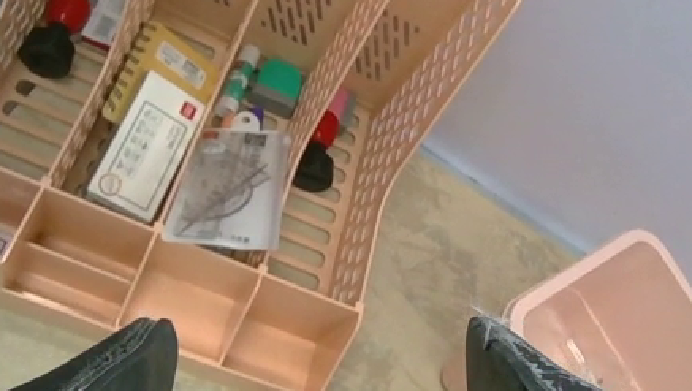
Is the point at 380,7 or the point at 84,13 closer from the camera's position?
the point at 380,7

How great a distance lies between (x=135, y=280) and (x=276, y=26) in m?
0.287

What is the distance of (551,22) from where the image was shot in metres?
0.579

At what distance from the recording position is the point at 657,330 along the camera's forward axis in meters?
0.624

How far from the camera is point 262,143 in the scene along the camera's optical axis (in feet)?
1.955

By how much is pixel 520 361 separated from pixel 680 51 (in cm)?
52.9

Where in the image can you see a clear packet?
(228,186)

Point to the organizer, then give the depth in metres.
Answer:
(195, 306), 0.528 metres

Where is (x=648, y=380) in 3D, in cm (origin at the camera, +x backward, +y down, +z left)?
(-64.7, 17.9, -29.3)

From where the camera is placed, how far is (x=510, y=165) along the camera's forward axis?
72.6 centimetres

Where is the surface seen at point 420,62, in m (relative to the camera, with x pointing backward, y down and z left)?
(-0.625, -0.121, -0.068)

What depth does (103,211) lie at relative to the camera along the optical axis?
0.467 meters

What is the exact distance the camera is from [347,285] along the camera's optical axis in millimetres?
562

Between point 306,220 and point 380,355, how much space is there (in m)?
0.140

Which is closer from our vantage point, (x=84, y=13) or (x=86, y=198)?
(x=86, y=198)

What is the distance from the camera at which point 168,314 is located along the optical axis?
518mm

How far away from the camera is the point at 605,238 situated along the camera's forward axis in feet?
2.476

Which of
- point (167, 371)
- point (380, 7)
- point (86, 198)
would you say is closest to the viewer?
point (167, 371)

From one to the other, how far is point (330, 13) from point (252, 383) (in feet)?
1.071
